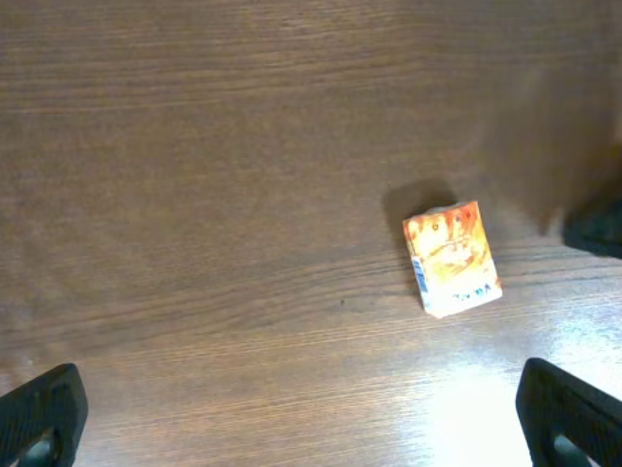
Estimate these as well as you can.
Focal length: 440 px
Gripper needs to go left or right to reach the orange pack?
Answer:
Right
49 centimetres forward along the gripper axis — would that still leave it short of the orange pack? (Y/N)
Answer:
N
